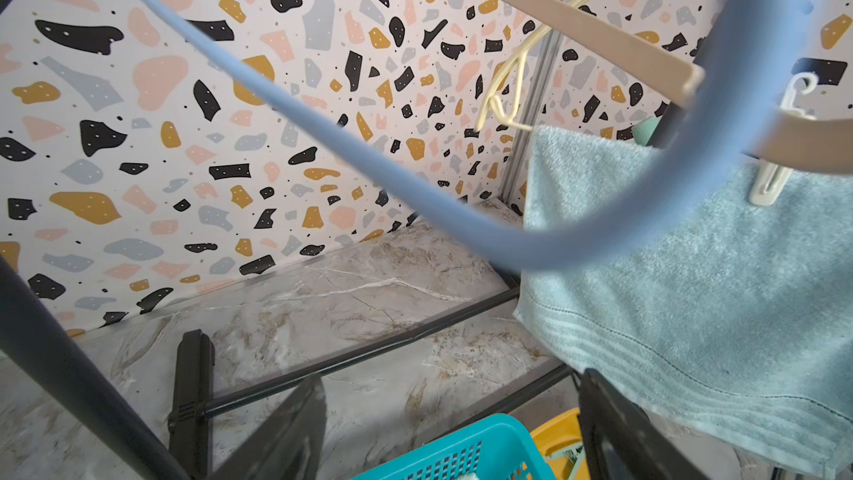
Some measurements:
what's the side-to-side gap from the fingers to the light-blue towel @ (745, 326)
No need to be exact. Say it as you would aloud.
Right by twenty-six centimetres
How much more must the gripper move forward for its fingers to be level with the light-blue towel? No need to be exact. Say it as you would aloud.
Fourteen centimetres
